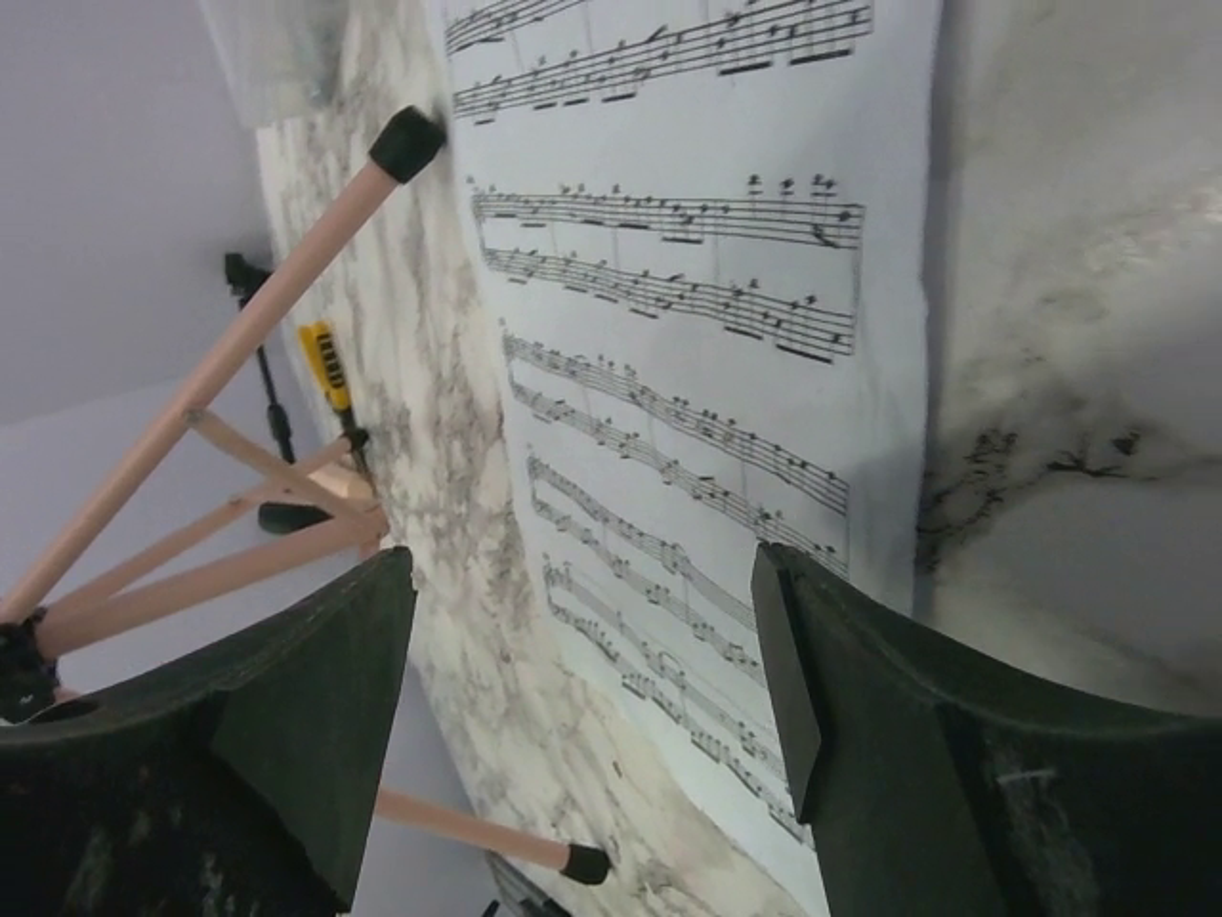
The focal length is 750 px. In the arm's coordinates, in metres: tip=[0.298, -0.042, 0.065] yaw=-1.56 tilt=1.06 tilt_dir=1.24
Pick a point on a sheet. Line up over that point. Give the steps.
Sheet: at (694, 176)
Spot straight below the gripper: (787, 482)
Error right in the image ≈ -0.035 m
Error up in the image ≈ 0.061 m
Image right, in the arm's axes = (cos(yaw), sin(yaw)) = (cos(-1.56), sin(-1.56)) = (0.011, -1.000)
Image up, in the arm's axes = (-sin(yaw), cos(yaw)) = (1.000, 0.011)
Move = error right * image right + error up * image up = -0.035 * (0.011, -1.000) + 0.061 * (1.000, 0.011) = (0.061, 0.036) m
New position = tip + move = (0.298, -0.042) + (0.061, 0.036) = (0.359, -0.006) m
Length of the move = sqrt(0.061^2 + 0.036^2) = 0.071 m
Lined up before moving (within 0.02 m)? 0.071 >= 0.02, so no
